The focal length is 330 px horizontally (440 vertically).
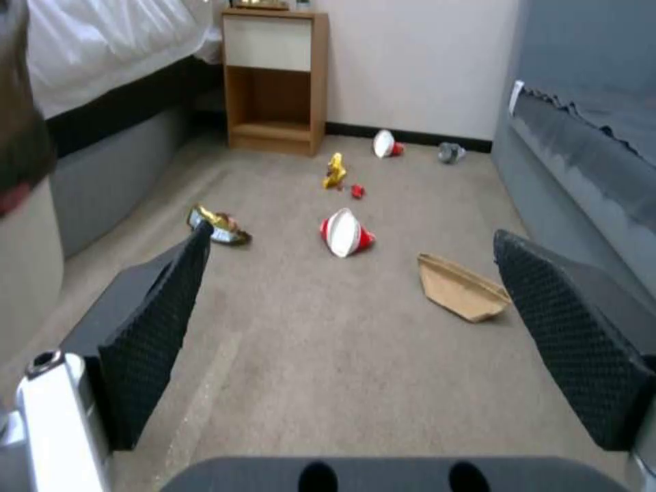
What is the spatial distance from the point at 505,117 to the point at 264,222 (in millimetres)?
1056

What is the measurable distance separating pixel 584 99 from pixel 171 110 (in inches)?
55.70

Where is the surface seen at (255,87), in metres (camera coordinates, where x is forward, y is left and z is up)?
(1.594, 0.349, 0.567)

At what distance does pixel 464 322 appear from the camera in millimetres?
721

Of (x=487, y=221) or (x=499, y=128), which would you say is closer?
(x=487, y=221)

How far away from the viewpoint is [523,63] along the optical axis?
4.117 ft

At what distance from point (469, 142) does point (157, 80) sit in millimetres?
1319

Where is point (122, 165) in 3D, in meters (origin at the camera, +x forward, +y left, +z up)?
(0.974, 0.608, 0.176)

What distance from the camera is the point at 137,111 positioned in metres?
1.02

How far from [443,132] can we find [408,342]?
112.7 cm

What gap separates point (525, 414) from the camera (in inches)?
21.80

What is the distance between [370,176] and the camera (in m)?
1.31

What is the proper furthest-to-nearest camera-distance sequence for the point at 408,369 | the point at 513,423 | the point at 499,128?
the point at 499,128 > the point at 408,369 > the point at 513,423

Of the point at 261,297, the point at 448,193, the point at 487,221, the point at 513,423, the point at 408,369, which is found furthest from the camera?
the point at 448,193

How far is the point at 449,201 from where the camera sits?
1172mm

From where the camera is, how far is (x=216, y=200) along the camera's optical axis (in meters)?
1.10

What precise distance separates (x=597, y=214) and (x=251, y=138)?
1235mm

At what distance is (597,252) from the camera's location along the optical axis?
2.117 feet

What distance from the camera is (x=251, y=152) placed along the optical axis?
1.44 metres

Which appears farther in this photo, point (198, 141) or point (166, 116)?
point (198, 141)

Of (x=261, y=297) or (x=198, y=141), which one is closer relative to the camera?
(x=261, y=297)

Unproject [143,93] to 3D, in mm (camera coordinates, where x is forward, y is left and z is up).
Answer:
(1032, 578, 356)

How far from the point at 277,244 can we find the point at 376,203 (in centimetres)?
37.9
